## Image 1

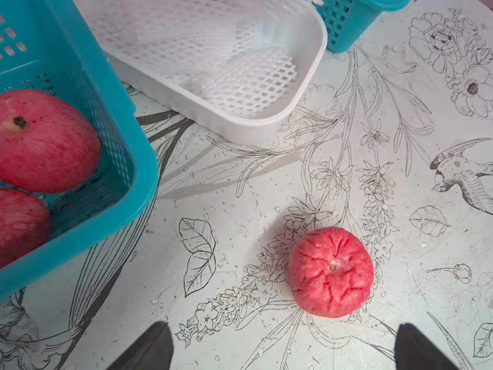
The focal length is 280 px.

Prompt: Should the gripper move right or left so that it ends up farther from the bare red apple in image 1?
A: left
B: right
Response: B

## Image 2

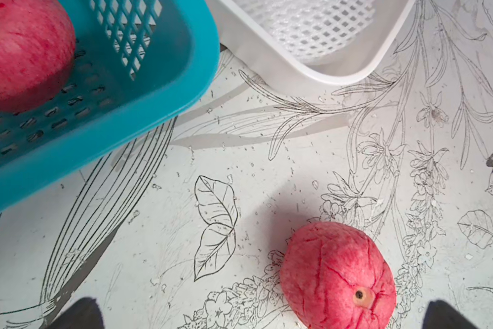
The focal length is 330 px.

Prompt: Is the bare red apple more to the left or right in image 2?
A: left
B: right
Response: B

